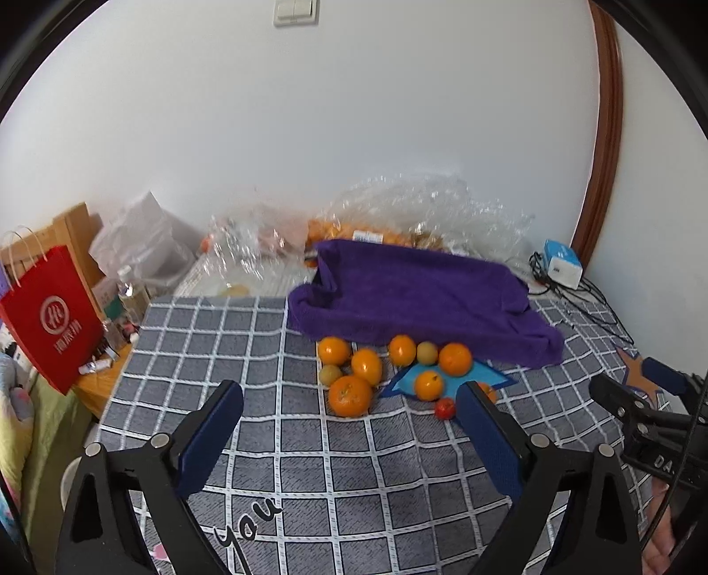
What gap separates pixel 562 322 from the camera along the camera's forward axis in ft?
1.201

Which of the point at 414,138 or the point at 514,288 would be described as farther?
the point at 414,138

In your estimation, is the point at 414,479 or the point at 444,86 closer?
the point at 414,479

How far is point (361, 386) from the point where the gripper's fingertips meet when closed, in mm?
122

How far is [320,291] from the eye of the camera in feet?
1.156

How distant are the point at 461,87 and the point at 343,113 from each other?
10.27 inches

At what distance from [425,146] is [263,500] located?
2.055 ft

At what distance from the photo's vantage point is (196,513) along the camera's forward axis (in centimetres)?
14.7

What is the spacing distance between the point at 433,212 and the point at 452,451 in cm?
45.7

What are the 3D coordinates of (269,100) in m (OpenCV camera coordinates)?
(-0.163, -0.418, 0.416)

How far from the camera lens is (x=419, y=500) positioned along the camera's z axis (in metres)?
0.176

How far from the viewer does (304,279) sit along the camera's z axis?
415 millimetres

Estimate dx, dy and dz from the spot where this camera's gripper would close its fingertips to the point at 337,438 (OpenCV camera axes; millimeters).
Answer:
(-11, 85, 95)

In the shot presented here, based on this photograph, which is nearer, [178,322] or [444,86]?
[178,322]

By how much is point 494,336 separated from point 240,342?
0.307 meters

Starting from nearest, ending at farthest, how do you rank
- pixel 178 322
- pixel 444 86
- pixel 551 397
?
pixel 551 397 < pixel 178 322 < pixel 444 86

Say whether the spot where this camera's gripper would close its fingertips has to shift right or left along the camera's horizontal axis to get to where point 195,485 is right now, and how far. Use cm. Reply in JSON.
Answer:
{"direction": "left", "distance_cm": 4.4}

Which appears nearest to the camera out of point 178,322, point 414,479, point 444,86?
point 414,479

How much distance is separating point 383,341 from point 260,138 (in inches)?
18.81

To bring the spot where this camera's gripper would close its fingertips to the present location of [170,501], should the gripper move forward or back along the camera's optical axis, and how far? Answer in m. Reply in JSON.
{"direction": "back", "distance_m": 0.091}

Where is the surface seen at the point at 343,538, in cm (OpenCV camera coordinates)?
(-0.5, 17.9, 15.2)

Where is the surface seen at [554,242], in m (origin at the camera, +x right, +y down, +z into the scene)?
(0.540, -0.171, 0.553)

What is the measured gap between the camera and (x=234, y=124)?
44.1 centimetres

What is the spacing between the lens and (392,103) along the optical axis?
428 millimetres

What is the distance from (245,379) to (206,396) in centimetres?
4.8

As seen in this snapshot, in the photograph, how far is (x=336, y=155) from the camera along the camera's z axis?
0.497m

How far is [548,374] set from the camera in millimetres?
288
